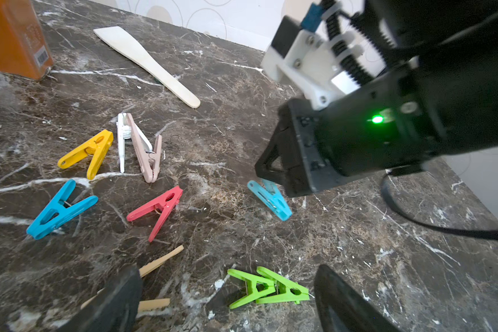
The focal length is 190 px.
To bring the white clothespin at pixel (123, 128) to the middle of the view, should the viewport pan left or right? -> left
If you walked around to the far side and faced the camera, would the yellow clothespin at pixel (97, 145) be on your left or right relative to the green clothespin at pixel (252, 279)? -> right
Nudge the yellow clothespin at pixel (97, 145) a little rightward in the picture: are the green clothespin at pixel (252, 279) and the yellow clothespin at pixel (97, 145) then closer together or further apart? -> closer together
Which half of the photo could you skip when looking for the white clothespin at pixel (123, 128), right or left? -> right
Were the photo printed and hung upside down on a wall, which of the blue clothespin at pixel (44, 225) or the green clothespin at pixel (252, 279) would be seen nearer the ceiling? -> the green clothespin
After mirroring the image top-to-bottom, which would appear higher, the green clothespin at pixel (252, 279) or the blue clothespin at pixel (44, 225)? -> the green clothespin
